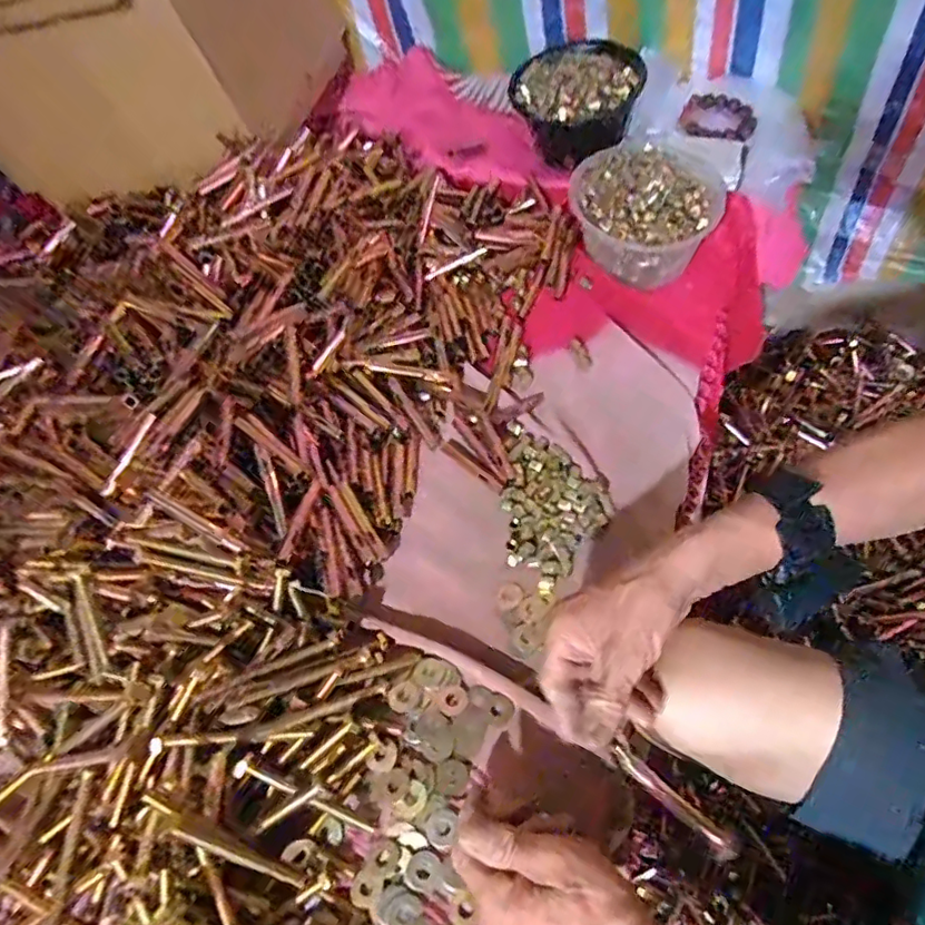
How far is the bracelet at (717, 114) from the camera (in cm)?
78.4
